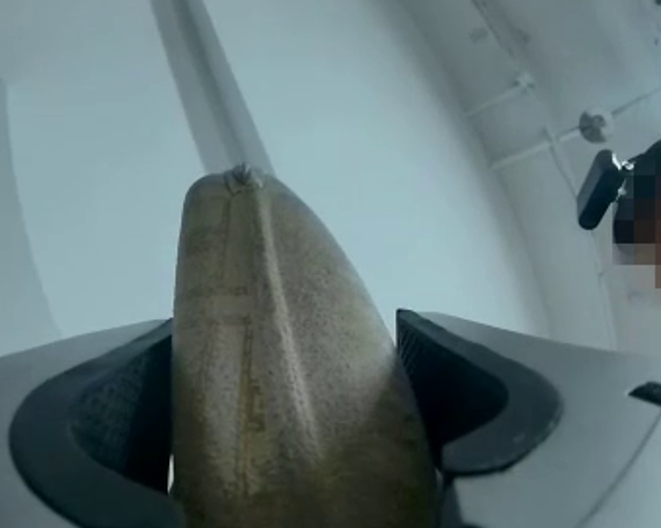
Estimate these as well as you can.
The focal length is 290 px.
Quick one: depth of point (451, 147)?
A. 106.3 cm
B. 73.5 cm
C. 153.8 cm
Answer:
C
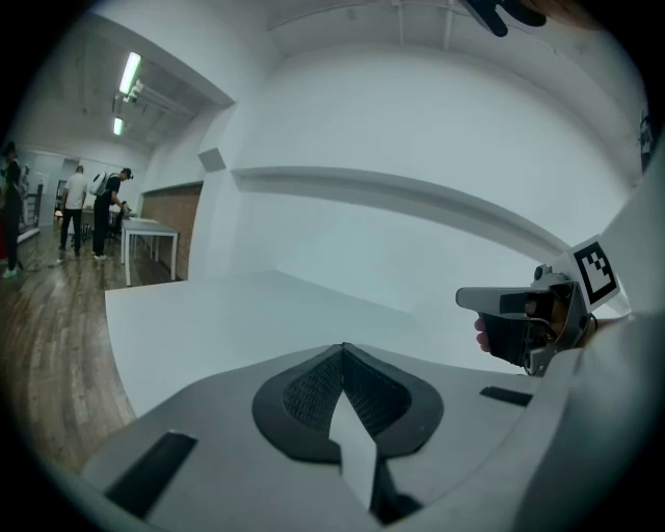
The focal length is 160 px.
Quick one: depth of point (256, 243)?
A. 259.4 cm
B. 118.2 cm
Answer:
B
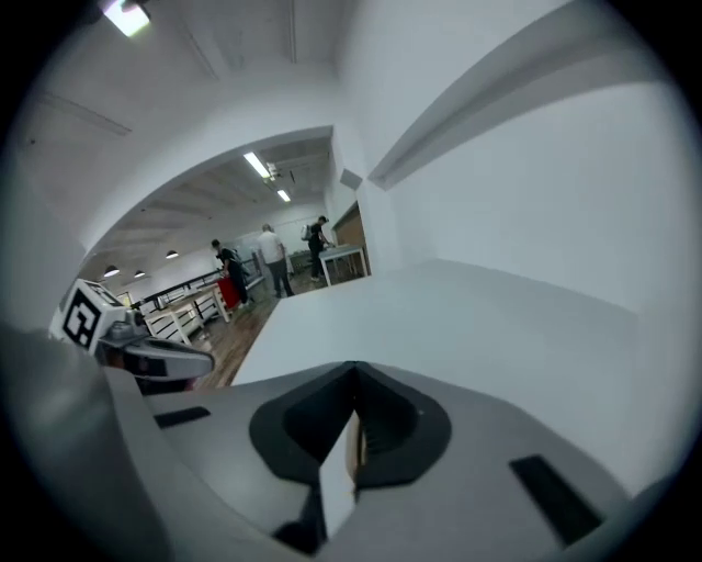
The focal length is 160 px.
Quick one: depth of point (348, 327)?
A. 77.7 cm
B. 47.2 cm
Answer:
B
